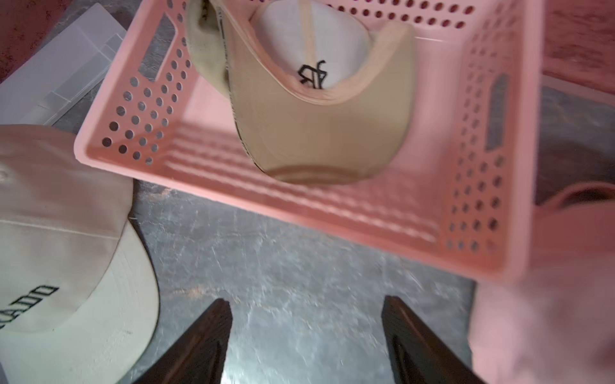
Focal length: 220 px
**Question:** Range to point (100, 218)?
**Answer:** Roughly 214 millimetres

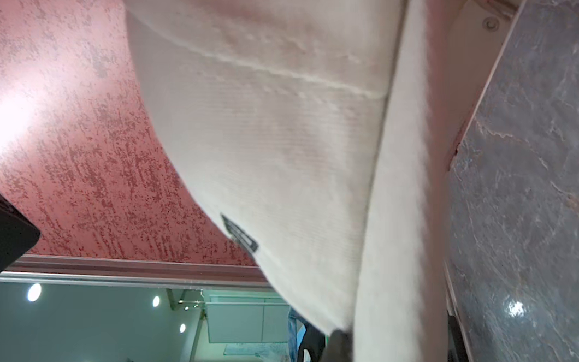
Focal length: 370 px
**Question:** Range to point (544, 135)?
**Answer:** Roughly 266 millimetres

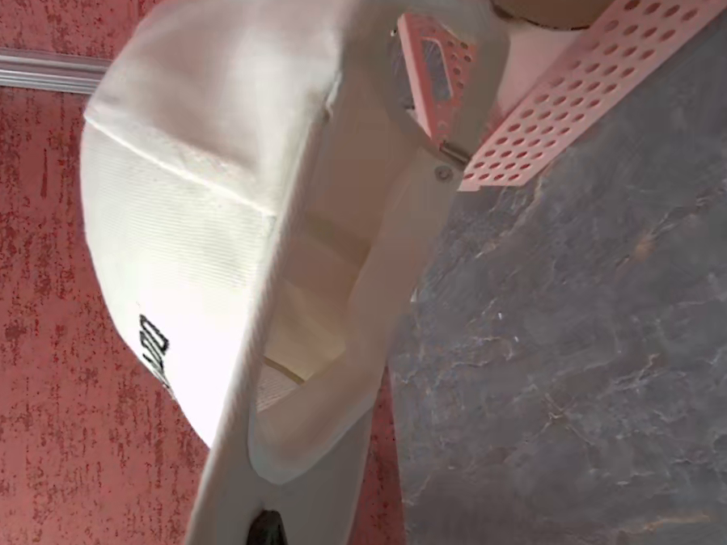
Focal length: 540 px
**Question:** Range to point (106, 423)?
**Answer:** Roughly 642 millimetres

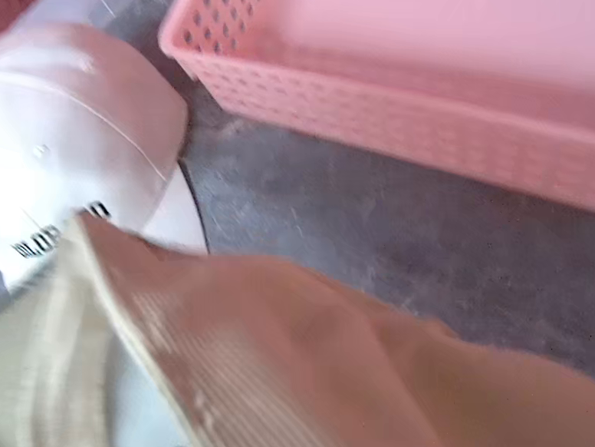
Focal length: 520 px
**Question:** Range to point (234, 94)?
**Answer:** Roughly 366 millimetres

